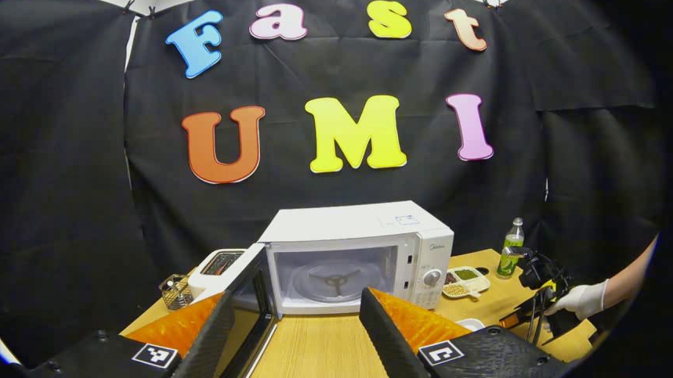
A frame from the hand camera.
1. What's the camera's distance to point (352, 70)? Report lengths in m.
approx. 0.854 m
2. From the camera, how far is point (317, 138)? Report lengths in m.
approx. 0.868 m
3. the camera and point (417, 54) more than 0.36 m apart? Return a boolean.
true
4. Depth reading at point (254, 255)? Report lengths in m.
approx. 0.433 m
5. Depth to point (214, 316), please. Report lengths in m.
approx. 0.097 m
